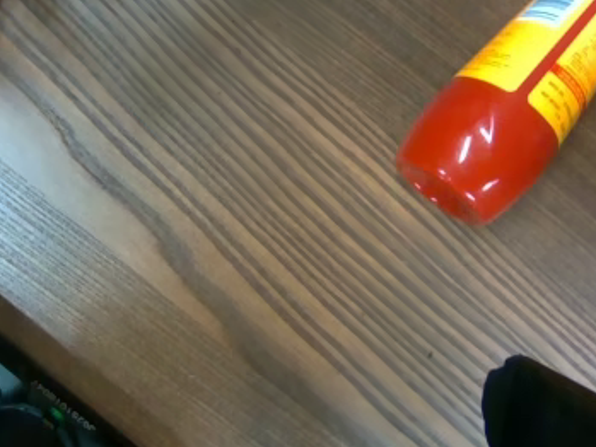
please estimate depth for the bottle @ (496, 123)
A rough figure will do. 25 cm
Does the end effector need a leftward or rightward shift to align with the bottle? right
